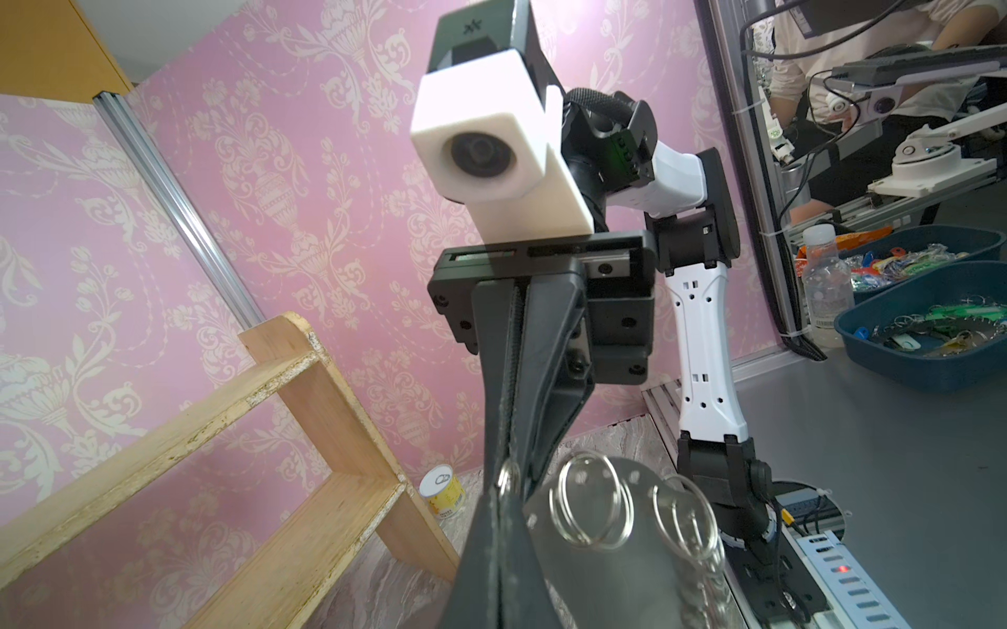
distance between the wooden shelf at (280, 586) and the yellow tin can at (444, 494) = 31.6 cm.
